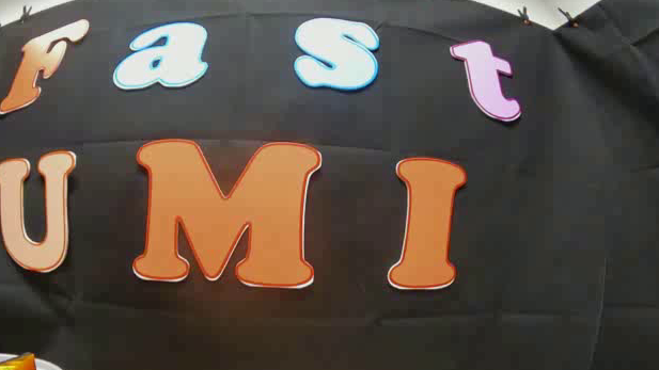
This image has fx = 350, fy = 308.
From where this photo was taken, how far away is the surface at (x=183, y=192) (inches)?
Depth: 26.7 inches.
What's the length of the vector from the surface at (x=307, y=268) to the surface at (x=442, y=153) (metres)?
Close to 0.441 metres.
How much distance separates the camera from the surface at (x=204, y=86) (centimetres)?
It's about 73.2 centimetres away.
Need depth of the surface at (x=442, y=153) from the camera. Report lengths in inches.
It's about 31.2 inches away.
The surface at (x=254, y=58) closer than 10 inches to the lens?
No.
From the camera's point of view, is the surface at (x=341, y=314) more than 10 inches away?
Yes.
